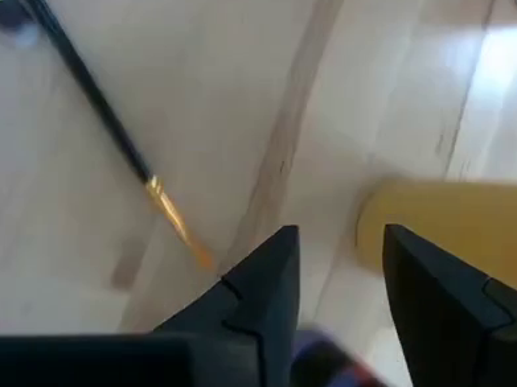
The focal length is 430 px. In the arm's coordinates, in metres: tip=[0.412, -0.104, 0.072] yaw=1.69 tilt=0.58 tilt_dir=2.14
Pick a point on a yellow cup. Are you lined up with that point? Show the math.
Yellow cup: at (511, 250)
Where the gripper would land: (234, 196)
Gap right in the image ≈ 0.061 m
Gap up in the image ≈ -0.009 m
Image right, in the arm's axes = (cos(yaw), sin(yaw)) = (cos(1.69), sin(1.69)) = (-0.119, 0.993)
Image up, in the arm's axes = (-sin(yaw), cos(yaw)) = (-0.993, -0.119)
Move = gap right · image right + gap up · image up = 0.061 · (-0.119, 0.993) + (-0.009) · (-0.993, -0.119) = (0.002, 0.062) m
New position = tip + move = (0.412, -0.104) + (0.002, 0.062) = (0.414, -0.042) m
Length of the move = √(0.002² + 0.062²) = 0.062 m
Lined up (within 0.02 m)? 0.062 ≥ 0.02, so no
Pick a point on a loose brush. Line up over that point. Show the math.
Loose brush: at (97, 101)
Where the gripper would land: (234, 196)
Gap right in the image ≈ -0.051 m
Gap up in the image ≈ 0.038 m
Image right, in the arm's axes = (cos(yaw), sin(yaw)) = (cos(1.69), sin(1.69)) = (-0.119, 0.993)
Image up, in the arm's axes = (-sin(yaw), cos(yaw)) = (-0.993, -0.119)
Move = gap right · image right + gap up · image up = -0.051 · (-0.119, 0.993) + 0.038 · (-0.993, -0.119) = (-0.032, -0.055) m
New position = tip + move = (0.412, -0.104) + (-0.032, -0.055) = (0.380, -0.159) m
Length of the move = √((-0.032)² + (-0.055)²) = 0.064 m
Lined up before the move (within 0.02 m)? 0.064 ≥ 0.02, so no
